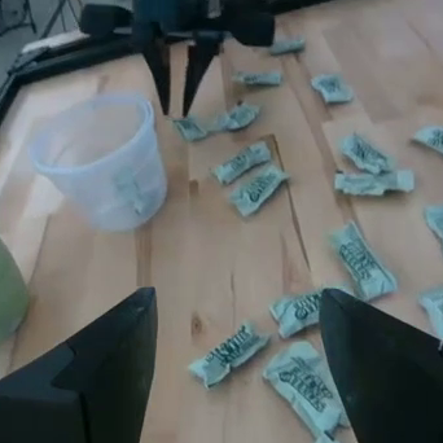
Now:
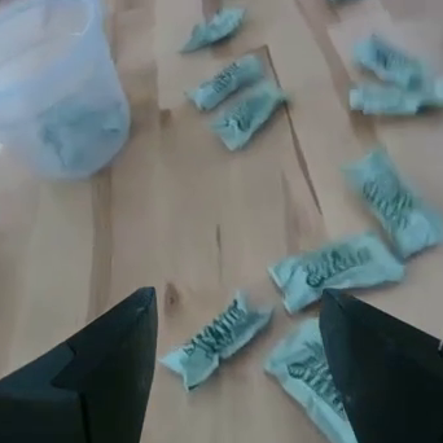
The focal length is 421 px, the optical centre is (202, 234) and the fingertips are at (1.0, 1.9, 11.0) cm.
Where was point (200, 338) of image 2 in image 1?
[217, 351]
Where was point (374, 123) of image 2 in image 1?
[352, 201]
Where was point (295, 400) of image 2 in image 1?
[283, 397]
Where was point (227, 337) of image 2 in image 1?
[236, 351]
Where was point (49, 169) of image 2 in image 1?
[103, 223]
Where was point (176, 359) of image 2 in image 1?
[200, 365]
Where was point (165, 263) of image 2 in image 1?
[191, 298]
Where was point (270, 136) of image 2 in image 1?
[274, 207]
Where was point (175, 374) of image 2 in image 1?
[198, 377]
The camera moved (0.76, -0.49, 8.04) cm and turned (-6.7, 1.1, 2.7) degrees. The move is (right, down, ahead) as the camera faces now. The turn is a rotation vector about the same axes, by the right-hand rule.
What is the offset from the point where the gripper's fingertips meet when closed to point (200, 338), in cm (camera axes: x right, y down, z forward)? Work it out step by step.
In image 1: (217, 351)
Lens distortion: small
Corrected for the turn = (217, 351) rotated by (6.7, -1.1, -2.7) degrees = (213, 299)
Disparity in y = 299 - 338 = -39 px
Pixels from centre = 299 - 234 = 65 px
Depth = (focal length * move down - pixels from centre * move ahead) / disparity = (421 * (-0.49) - 65 * 8.04) / (-39) = (-206.29 - 522.6) / (-39) = -728.89 / (-39) = 18.7 cm
Right of the camera = (x - centre x) * depth / focal length = (200 - 202) * 18.7 / 421 = -0.1 cm
Down from the camera = (y - centre y) * depth / focal length = (338 - 234) * 18.7 / 421 = 4.6 cm
Offset = (right, down, depth) - fingertips = (-0.1, 4.6, 18.7) - (1.0, 1.9, 11.0) = (-1.1, 2.7, 7.7) cm
Between the fingers? no
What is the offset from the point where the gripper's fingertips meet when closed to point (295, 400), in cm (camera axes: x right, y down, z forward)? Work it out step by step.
In image 1: (283, 397)
Lens distortion: small
Corrected for the turn = (283, 397) rotated by (6.7, -1.1, -2.7) degrees = (278, 339)
Disparity in y = 339 - 400 = -61 px
Pixels from centre = 339 - 234 = 105 px
Depth = (focal length * move down - pixels from centre * move ahead) / disparity = (421 * (-0.49) - 105 * 8.04) / (-61) = (-206.29 - 844.2) / (-61) = -1050.49 / (-61) = 17.2 cm
Right of the camera = (x - centre x) * depth / focal length = (295 - 202) * 17.2 / 421 = 3.8 cm
Down from the camera = (y - centre y) * depth / focal length = (400 - 234) * 17.2 / 421 = 6.8 cm
Offset = (right, down, depth) - fingertips = (3.8, 6.8, 17.2) - (1.0, 1.9, 11.0) = (2.8, 4.9, 6.2) cm
Between the fingers? no
